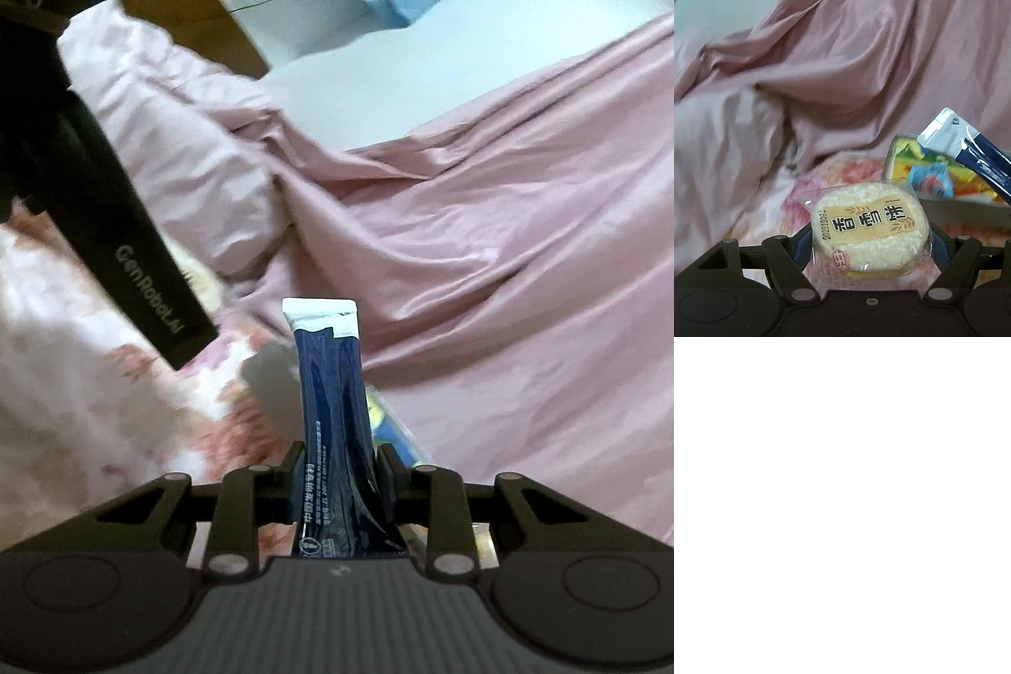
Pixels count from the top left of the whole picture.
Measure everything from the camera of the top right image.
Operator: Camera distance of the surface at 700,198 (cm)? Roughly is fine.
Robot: approx. 23 cm
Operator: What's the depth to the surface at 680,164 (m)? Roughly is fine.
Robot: approx. 0.21 m
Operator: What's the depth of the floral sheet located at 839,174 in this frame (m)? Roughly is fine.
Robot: approx. 0.35 m
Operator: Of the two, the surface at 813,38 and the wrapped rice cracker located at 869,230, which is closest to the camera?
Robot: the wrapped rice cracker located at 869,230
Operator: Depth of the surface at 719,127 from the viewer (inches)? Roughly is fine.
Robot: approx. 10 in
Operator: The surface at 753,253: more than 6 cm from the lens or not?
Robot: yes
